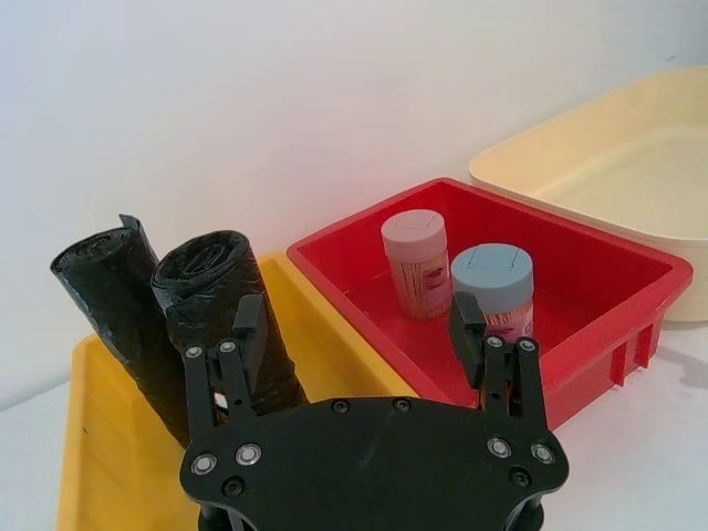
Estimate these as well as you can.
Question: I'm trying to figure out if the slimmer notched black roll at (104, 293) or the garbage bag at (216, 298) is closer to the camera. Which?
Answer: the garbage bag

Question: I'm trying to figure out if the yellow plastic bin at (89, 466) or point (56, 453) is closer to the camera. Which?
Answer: the yellow plastic bin at (89, 466)

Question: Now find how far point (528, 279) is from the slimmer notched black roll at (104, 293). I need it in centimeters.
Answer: about 23.6 cm

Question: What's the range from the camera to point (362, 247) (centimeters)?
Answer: about 41.7 cm

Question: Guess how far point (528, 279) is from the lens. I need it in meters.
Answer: about 0.258 m

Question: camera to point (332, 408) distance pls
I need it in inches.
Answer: about 4.5 in

